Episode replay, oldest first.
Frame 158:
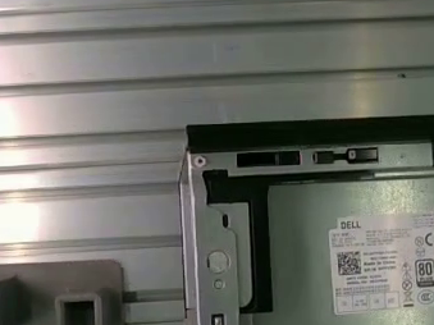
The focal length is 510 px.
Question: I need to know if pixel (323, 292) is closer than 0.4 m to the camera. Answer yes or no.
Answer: yes

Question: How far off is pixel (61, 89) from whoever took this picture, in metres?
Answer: From the look of it, pixel (61, 89) is 0.381 m from the camera.

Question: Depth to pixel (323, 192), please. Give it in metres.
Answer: The estimated depth of pixel (323, 192) from the camera is 0.225 m.

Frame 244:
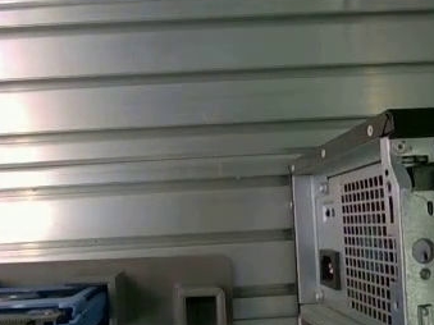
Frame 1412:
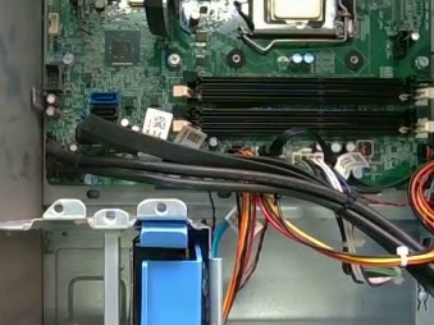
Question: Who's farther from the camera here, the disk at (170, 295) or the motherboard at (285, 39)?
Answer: Of the pair the disk at (170, 295) and the motherboard at (285, 39), the one farther out is the motherboard.

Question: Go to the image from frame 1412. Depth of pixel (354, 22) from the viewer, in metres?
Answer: The image puts pixel (354, 22) at a depth of 0.336 m.

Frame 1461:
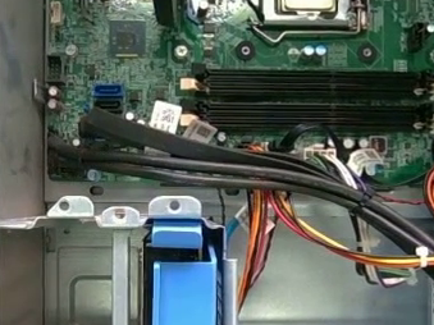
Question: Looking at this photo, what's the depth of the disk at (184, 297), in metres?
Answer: From the look of it, the disk at (184, 297) is 0.159 m from the camera.

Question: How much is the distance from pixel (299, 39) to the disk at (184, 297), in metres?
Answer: Going straight from pixel (299, 39) to the disk at (184, 297) covers 0.209 m.

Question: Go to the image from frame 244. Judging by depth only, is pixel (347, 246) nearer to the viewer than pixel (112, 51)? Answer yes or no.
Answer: yes

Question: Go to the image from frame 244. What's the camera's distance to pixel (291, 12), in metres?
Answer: Pixel (291, 12) appears at a camera distance of 0.392 m.

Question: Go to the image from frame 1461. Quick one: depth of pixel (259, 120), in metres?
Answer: From the lens, pixel (259, 120) is about 0.307 m away.

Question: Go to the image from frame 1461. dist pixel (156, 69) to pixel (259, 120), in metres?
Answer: The distance from pixel (156, 69) to pixel (259, 120) is 0.069 m.

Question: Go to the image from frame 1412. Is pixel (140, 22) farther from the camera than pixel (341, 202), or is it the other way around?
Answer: Seen from the camera, of pixel (140, 22) and pixel (341, 202) the further one is pixel (140, 22).

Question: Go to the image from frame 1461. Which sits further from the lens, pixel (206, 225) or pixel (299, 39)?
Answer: Ranking pixel (299, 39) and pixel (206, 225) by depth, the farther comes out as pixel (299, 39).

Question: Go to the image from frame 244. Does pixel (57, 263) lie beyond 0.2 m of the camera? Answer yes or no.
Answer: yes

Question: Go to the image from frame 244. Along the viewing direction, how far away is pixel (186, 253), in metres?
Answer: From the look of it, pixel (186, 253) is 0.361 m from the camera.

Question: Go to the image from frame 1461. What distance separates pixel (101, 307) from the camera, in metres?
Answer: Pixel (101, 307) sits 0.308 m from the camera.

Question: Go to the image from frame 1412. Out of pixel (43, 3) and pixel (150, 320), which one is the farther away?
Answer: Seen from the camera, of pixel (43, 3) and pixel (150, 320) the further one is pixel (43, 3).

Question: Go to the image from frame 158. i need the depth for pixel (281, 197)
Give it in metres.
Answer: Seen from the camera, pixel (281, 197) lies at a depth of 0.222 m.

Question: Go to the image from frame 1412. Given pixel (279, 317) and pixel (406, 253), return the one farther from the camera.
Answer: For pixel (279, 317) versus pixel (406, 253), the deeper object is pixel (279, 317).

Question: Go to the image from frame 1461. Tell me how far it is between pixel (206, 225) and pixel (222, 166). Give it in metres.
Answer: Straight-line distance, pixel (206, 225) to pixel (222, 166): 0.070 m.

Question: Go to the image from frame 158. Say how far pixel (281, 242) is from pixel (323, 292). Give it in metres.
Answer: The vector from pixel (281, 242) to pixel (323, 292) has a length of 0.029 m.

